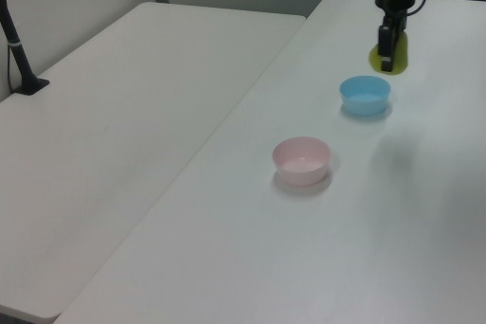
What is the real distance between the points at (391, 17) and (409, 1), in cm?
4.2
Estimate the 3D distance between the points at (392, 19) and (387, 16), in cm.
1.2
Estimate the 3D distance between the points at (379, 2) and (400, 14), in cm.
5.5
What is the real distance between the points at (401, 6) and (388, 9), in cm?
2.3
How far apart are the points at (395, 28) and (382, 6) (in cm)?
5.0
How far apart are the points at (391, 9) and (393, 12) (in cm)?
0.8
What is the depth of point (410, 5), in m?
1.04
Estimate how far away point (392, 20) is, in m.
1.05
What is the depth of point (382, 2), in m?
1.04
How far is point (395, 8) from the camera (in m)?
1.04
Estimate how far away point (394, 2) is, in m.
1.03
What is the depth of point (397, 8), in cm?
103.7
